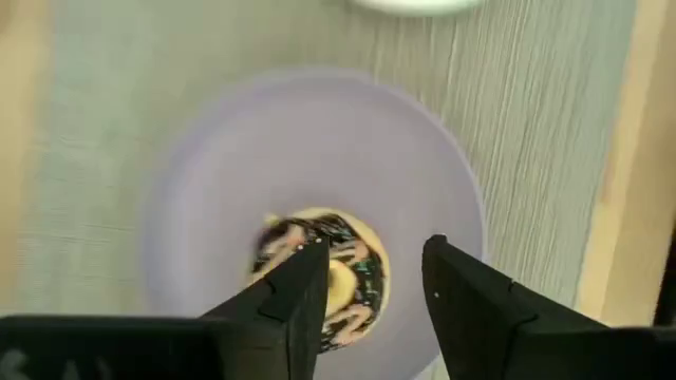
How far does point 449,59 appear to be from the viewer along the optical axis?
22.4 centimetres

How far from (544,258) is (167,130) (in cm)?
26.4

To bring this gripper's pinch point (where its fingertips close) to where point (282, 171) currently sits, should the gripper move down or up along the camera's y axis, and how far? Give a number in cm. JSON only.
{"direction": "up", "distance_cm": 3.3}

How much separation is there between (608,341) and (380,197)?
0.597 ft

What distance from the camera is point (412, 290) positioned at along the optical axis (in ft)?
0.733

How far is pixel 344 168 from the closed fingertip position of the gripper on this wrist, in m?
0.113

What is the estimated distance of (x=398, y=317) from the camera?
222 mm

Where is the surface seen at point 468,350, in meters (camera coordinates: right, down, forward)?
(0.027, 0.033, 0.071)

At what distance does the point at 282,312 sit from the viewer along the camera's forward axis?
0.060 m

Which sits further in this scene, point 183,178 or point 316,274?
point 183,178

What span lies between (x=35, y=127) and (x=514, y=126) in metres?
0.296

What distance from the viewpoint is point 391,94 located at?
22.0cm

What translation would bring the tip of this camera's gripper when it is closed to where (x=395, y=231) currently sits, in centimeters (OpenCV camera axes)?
(2.5, 0.6, 11.2)

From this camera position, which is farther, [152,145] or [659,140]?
[659,140]

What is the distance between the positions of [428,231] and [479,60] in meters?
0.119

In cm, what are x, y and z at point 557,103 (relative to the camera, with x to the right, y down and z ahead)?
(15.0, -6.2, 23.6)

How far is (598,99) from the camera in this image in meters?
0.240

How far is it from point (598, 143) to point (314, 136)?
202 millimetres

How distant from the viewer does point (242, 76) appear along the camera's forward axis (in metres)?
0.207

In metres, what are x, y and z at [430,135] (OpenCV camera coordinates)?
(0.058, -0.038, 0.225)

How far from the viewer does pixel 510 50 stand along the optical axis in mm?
229

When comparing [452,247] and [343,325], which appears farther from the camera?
[343,325]

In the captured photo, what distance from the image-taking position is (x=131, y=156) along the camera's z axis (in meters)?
0.201

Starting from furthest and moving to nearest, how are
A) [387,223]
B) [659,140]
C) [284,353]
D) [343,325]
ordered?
[659,140]
[387,223]
[343,325]
[284,353]

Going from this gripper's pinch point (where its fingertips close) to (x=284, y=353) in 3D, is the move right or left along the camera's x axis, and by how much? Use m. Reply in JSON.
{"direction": "left", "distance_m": 0.020}

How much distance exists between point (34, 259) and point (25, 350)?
0.220 m

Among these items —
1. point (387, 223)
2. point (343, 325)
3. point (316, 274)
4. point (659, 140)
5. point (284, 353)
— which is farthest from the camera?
point (659, 140)
